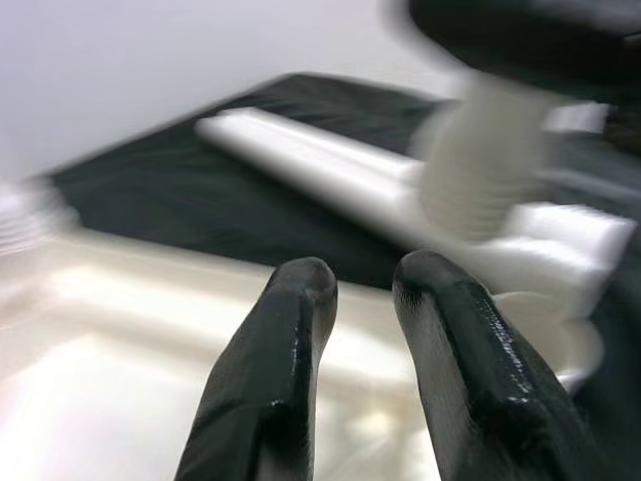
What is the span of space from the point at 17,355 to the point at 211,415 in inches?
10.40

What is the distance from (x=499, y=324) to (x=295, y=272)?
42mm

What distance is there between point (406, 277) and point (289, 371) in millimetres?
38

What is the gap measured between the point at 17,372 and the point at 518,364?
0.941 ft

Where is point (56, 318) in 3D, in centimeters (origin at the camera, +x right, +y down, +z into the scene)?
(-17.1, 5.0, 27.0)

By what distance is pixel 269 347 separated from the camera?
0.210ft

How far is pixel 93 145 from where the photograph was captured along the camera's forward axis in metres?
0.46

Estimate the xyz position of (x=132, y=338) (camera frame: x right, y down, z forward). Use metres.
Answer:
(-0.114, 0.060, 0.255)

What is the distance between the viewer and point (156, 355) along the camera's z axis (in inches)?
9.69

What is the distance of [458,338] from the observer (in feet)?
0.21

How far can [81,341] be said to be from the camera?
0.846 feet

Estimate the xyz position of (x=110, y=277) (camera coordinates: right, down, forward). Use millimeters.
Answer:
(-153, 27, 304)

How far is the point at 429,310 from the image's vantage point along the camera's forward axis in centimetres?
7.5

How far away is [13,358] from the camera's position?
25.4 centimetres

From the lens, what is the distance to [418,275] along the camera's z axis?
0.275 feet

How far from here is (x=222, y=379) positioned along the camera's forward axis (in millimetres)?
62
